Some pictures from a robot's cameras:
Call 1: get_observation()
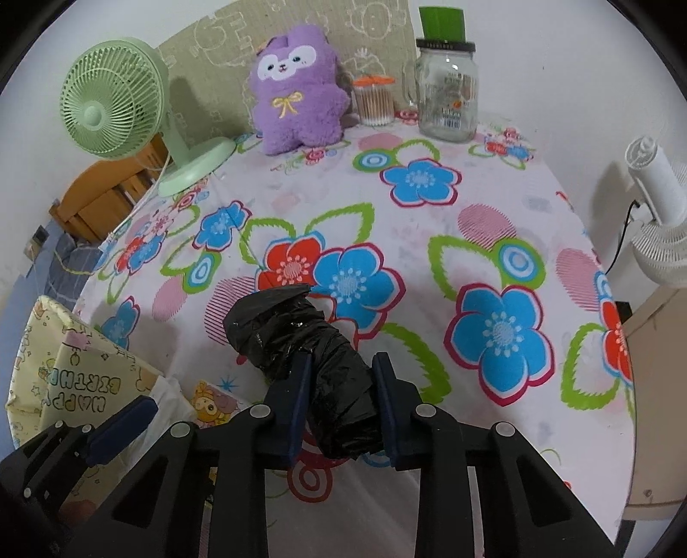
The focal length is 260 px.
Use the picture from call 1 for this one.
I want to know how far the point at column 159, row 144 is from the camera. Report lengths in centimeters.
The z-distance from the camera to the point at column 159, row 144 is 43.6 centimetres.
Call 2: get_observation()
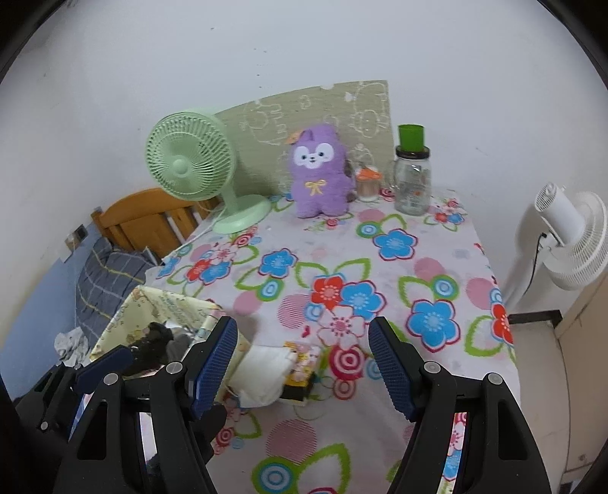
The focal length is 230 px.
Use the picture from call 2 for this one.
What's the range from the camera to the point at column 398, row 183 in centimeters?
Measured from the camera, the point at column 398, row 183 is 43.1 centimetres away.
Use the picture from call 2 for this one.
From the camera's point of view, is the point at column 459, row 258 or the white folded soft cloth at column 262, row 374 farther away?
Of the two, the white folded soft cloth at column 262, row 374 and the point at column 459, row 258, the farther is the point at column 459, row 258.
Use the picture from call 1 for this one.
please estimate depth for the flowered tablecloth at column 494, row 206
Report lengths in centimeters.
The distance from the camera to the flowered tablecloth at column 494, row 206 comes out to 20.8 centimetres.
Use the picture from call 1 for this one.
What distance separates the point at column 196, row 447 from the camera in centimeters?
As far as I can tell, the point at column 196, row 447 is 6.2 centimetres from the camera.
